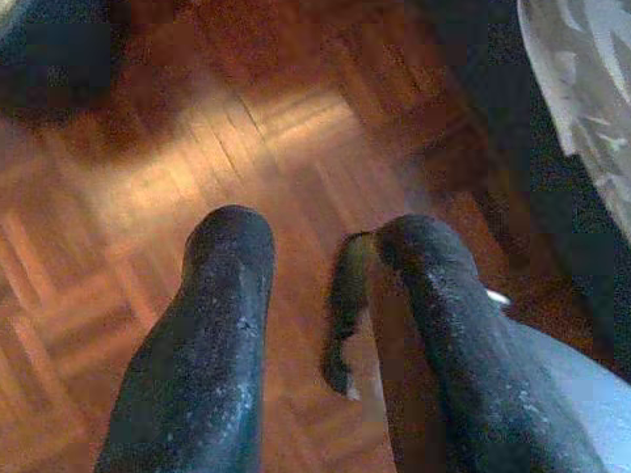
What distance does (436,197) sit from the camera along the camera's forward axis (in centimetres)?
64.5

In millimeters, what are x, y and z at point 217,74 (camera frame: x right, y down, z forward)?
(-120, -197, 625)

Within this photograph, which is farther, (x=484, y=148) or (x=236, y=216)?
(x=484, y=148)

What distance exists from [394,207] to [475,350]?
58.5 centimetres

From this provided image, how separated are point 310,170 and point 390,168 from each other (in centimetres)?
9.7

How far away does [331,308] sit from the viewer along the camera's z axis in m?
0.64

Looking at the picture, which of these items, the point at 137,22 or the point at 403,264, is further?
the point at 137,22

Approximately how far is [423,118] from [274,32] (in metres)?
0.21

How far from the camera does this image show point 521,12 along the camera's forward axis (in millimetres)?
391

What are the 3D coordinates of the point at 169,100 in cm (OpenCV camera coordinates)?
(-17.7, -16.5, 62.4)

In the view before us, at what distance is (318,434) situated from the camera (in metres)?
0.64

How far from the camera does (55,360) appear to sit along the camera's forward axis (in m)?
0.62

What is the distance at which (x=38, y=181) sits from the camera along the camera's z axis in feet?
2.03

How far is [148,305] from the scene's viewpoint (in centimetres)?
63.3

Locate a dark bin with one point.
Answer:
(57, 16)

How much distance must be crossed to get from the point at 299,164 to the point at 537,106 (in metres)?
0.28

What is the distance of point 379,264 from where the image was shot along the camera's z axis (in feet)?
0.32

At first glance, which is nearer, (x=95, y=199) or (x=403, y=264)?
(x=403, y=264)
